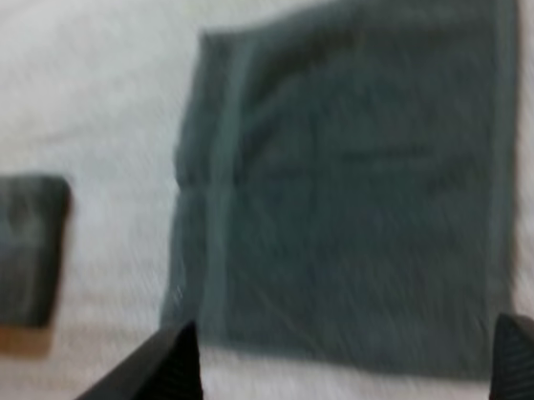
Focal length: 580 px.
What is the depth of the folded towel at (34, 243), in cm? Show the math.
Physical size ≈ 14.7 cm
Edge pixels: (34, 176), (34, 326)
Size in pixels = 326 - 176 = 150 px
Distance = focal length × physical size / size in pixels = 580 × 14.7 / 150 = 56.8 cm
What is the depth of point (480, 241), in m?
0.360
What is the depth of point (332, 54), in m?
0.457
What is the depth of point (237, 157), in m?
0.485
